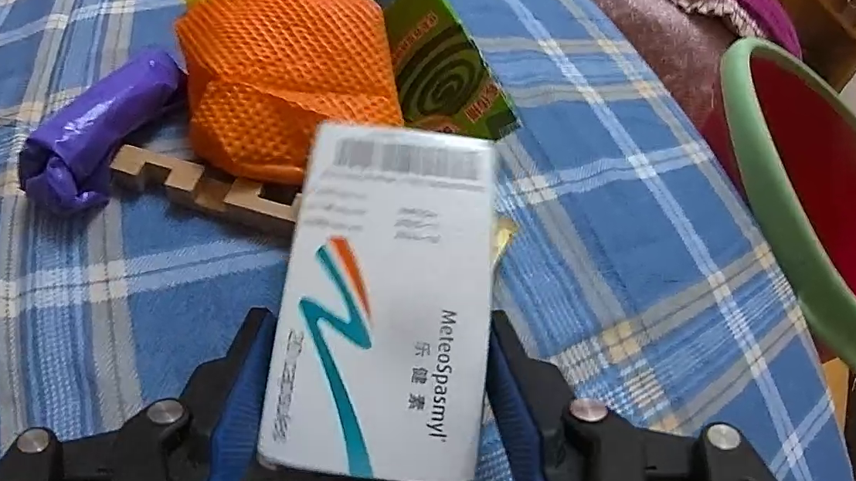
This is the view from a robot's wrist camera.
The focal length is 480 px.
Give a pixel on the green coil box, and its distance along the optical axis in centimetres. <450, 72>, 17.0 cm
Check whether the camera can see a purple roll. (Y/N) Y.
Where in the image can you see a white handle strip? No white handle strip visible.
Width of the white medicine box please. About 4.8 cm.
